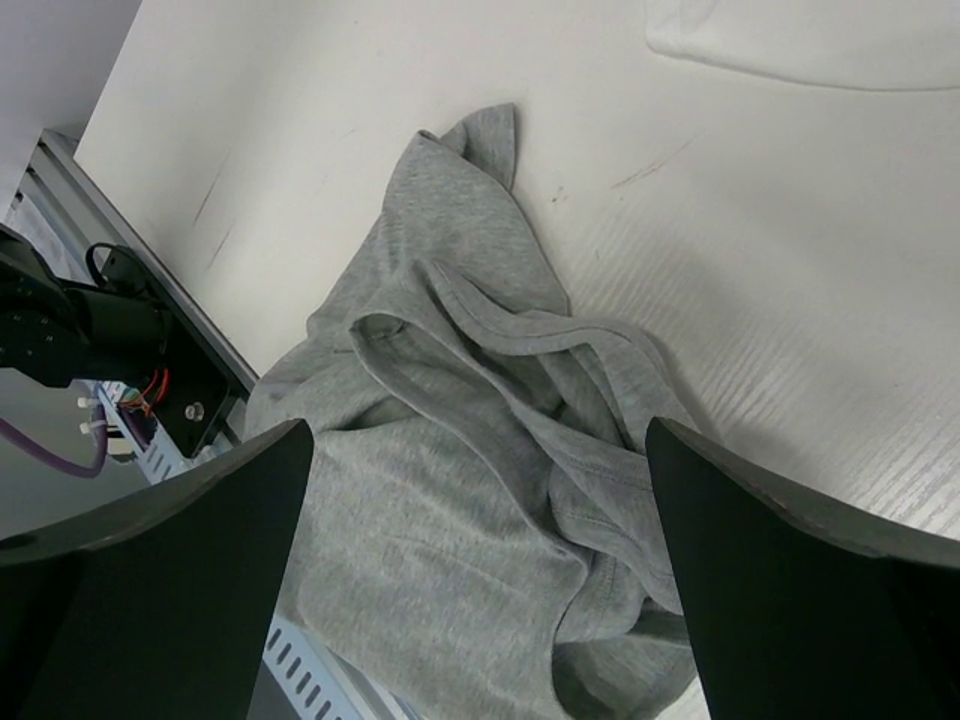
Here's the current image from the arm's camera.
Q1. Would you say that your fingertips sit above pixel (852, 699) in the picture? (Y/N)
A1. Y

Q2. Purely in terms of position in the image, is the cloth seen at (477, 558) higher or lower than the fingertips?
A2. lower

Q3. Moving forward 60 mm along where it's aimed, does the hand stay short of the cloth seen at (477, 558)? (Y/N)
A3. N

